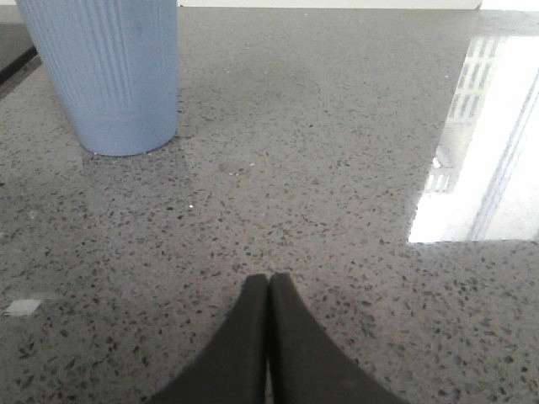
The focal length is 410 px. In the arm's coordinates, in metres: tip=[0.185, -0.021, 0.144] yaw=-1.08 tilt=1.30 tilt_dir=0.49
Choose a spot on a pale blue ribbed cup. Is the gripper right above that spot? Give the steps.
Pale blue ribbed cup: pixel (107, 50)
Spot straight below the gripper: (276, 369)
Offset right in the picture ≈ -0.072 m
Offset up in the picture ≈ 0.115 m
Picture right, in the arm's axes = (cos(yaw), sin(yaw)) = (cos(-1.08), sin(-1.08)) = (0.471, -0.882)
Picture up, in the arm's axes = (-sin(yaw), cos(yaw)) = (0.882, 0.471)
Move = offset right * picture right + offset up * picture up = -0.072 * (0.471, -0.882) + 0.115 * (0.882, 0.471) = (0.068, 0.118) m
New position = tip + move = (0.185, -0.021) + (0.068, 0.118) = (0.253, 0.097) m
Distance to move = sqrt(0.068^2 + 0.118^2) = 0.136 m
Lined up (within 0.02 m)? 0.136 >= 0.02, so no
